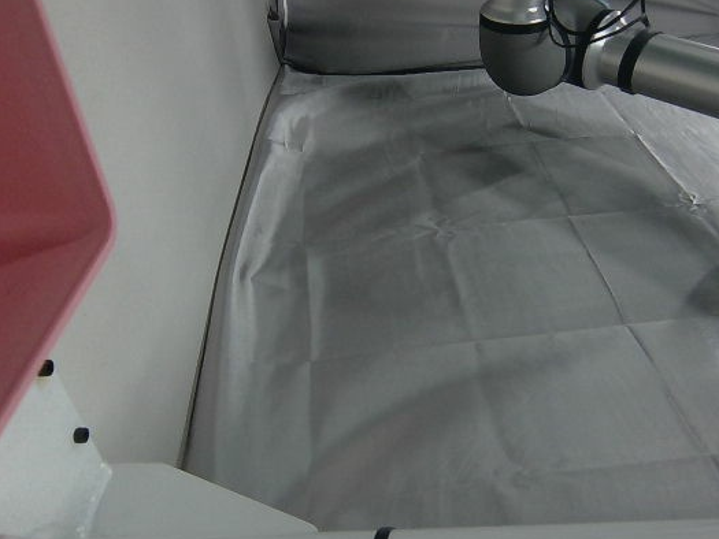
### Checking: how far is pixel column 415, row 268 from pixel column 392, row 290? [centimetres] Tell me briefly.
Roughly 4.8 centimetres.

### Checking: how far is pixel column 334, row 365 from pixel column 181, row 256? [centimetres] Tell me briefly.
Roughly 19.2 centimetres.

### Checking: how far is pixel column 148, row 331 from pixel column 304, row 115? [centimetres] Tell me briefly.
Roughly 62.1 centimetres.

### How far away from the viewer does pixel column 181, row 256 sit? [centimetres] Tell me briefly.
About 64.6 centimetres from the camera.

